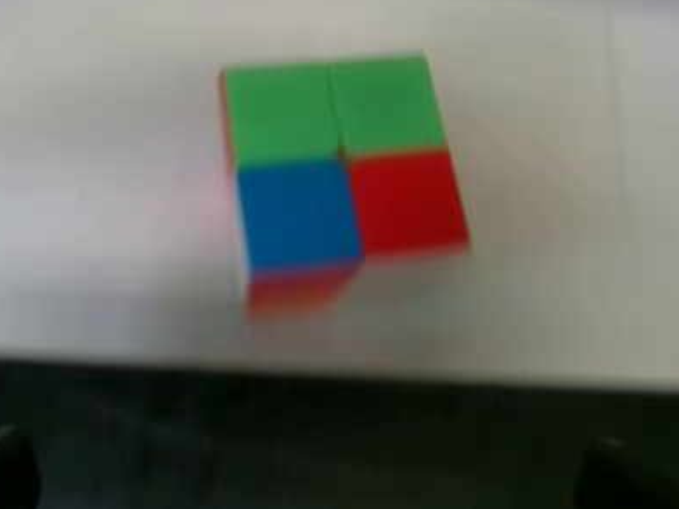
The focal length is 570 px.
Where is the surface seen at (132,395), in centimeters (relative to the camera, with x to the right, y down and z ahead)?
(-8.9, 6.1, 23.8)

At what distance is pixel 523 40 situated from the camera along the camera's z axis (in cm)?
21.4

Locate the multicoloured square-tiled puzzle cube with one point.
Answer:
[336, 177]

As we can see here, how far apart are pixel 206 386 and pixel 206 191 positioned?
0.342 ft

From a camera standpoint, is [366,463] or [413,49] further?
[366,463]

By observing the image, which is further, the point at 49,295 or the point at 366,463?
the point at 366,463

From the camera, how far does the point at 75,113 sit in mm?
175

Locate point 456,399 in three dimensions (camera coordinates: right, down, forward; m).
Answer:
(0.053, 0.066, 0.261)

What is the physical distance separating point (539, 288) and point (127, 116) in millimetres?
145

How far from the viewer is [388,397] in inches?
10.09

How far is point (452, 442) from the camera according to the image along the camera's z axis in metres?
0.256

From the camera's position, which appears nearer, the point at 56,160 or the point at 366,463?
the point at 56,160

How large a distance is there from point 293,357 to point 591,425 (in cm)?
17.2

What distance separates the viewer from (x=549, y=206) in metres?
0.199

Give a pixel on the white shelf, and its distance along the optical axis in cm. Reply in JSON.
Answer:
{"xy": [16, 248], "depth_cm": 16.2}

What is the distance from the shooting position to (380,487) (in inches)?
9.65

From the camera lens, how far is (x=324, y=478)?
242 mm

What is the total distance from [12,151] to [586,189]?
7.46 inches

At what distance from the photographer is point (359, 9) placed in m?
0.204
